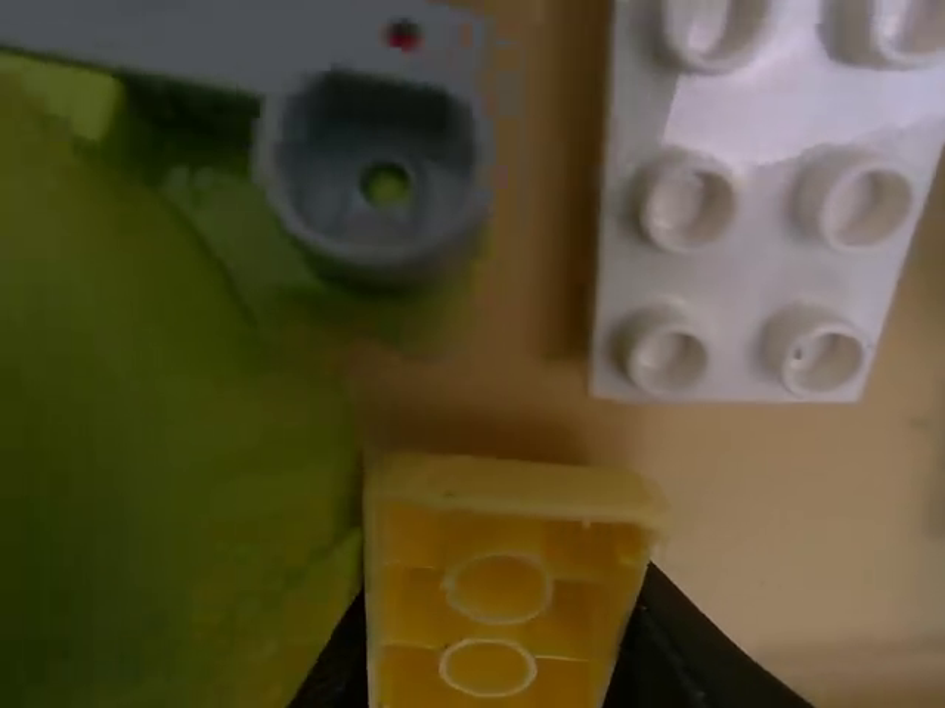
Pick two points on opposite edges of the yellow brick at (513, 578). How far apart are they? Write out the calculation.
Actual size: about 3.4 cm
Edge pixels: (366, 578), (643, 578)
Apparent size = 643 - 366 = 277 px
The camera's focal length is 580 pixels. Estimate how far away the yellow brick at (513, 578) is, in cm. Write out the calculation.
Distance from the camera = focal length * actual size / apparent size = 580 * 3.4 / 277 = 7.1 cm
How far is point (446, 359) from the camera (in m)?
0.079
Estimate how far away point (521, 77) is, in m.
0.063
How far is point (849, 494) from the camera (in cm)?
8.8
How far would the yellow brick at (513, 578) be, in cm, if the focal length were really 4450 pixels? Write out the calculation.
Distance from the camera = focal length * actual size / apparent size = 4450 * 3.4 / 277 = 54.6 cm
